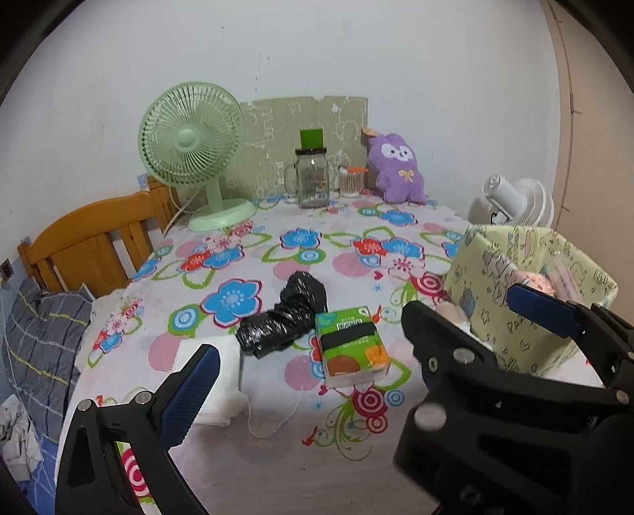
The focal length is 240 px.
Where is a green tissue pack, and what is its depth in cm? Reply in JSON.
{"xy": [351, 347], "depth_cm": 19.8}
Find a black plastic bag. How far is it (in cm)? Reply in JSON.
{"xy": [285, 321], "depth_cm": 23.0}
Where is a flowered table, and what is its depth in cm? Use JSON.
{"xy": [277, 456], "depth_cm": 14.4}
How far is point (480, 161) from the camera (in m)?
0.680
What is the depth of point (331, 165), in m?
0.639
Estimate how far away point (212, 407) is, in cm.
15.5
